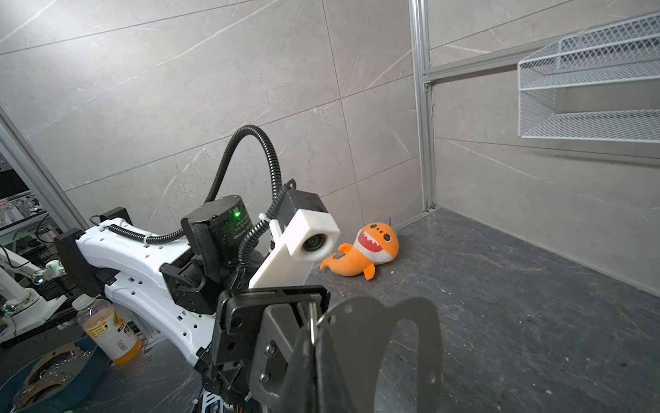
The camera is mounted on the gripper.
In this photo, of the spot at pixel (209, 155) and the spot at pixel (274, 221), the one closer to the camera is the spot at pixel (274, 221).
As the crow flies, the spot at pixel (494, 328) to the spot at pixel (147, 103) is 34.2 inches.
The spot at pixel (175, 19) sits 20.6 inches from the camera.
